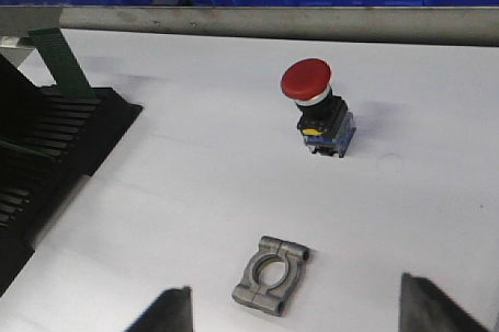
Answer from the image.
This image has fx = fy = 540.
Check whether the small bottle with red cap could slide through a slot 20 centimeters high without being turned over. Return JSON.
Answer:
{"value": true}
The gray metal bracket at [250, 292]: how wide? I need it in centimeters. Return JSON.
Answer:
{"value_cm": 4.0}
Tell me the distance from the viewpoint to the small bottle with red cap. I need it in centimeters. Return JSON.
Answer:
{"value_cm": 40.8}
